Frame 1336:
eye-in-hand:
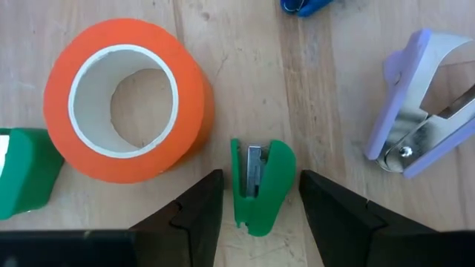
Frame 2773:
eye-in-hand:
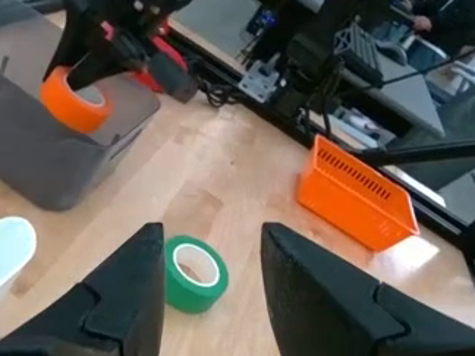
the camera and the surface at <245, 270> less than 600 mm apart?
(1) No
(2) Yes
(2)
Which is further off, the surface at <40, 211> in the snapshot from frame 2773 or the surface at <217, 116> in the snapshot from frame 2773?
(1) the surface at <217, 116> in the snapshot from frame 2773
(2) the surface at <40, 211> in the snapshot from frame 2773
(1)
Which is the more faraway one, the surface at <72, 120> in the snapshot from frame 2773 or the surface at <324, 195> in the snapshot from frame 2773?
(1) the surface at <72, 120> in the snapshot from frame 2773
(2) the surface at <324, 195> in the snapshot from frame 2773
(2)
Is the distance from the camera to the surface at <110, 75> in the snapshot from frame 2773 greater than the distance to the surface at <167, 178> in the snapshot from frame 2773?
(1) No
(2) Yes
(1)
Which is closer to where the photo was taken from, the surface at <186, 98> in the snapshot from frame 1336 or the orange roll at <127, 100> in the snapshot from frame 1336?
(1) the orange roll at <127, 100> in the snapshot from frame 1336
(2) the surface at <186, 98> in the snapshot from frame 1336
(2)
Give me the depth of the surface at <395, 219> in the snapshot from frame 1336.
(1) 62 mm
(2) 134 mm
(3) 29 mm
(1)
